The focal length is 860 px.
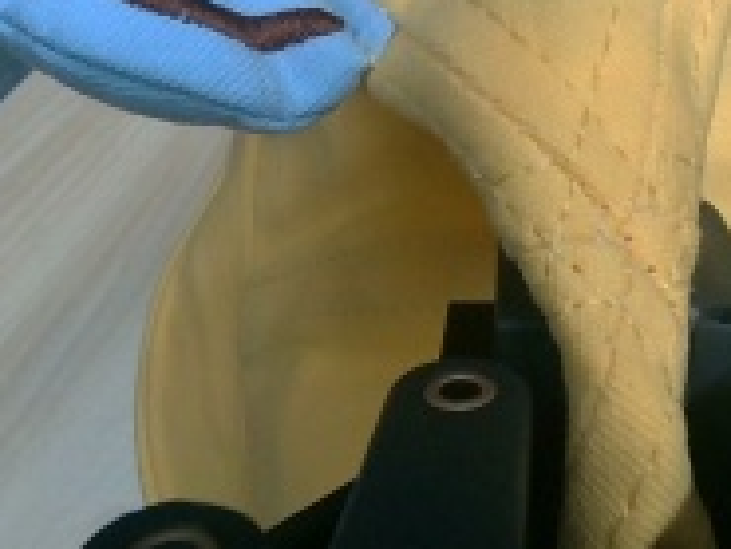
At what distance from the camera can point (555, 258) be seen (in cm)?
8.3

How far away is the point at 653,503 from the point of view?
0.243 ft

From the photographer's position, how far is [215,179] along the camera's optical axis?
18.03 inches

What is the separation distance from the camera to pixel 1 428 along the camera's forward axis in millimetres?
441

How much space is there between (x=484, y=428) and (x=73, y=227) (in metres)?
0.423

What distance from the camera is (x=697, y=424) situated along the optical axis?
0.263 feet

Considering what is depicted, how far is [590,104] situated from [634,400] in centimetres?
3.2

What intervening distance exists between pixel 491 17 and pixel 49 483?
0.391 meters

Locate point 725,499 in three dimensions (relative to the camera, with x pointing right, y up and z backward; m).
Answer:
(0.036, -0.022, -0.081)

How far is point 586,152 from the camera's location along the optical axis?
86mm

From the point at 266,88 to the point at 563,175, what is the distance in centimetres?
3.3

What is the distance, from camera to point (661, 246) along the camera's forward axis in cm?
8.3

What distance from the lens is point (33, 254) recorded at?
0.462m

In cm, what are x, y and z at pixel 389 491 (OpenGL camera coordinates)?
(0.2, -1.6, -6.4)

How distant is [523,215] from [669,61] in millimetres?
26

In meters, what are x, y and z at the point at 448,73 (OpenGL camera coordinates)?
(0.009, 0.022, -0.093)

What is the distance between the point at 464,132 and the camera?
9.1cm
